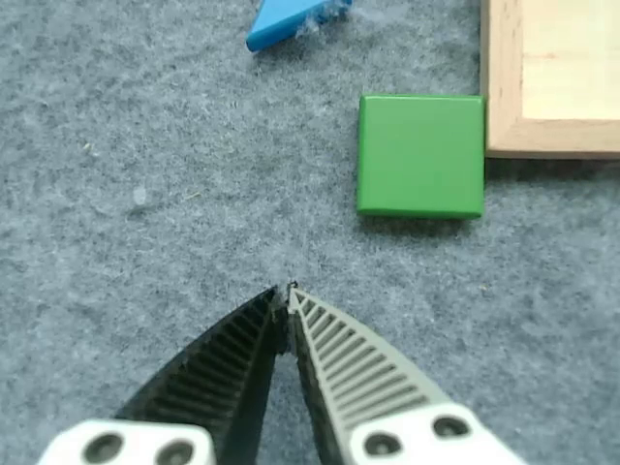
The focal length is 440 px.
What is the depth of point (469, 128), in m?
0.124
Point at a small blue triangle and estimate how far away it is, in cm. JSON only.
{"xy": [281, 18], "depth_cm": 13.0}
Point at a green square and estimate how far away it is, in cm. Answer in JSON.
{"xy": [420, 170], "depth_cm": 12.4}
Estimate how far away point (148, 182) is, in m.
0.140
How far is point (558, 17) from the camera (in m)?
0.131
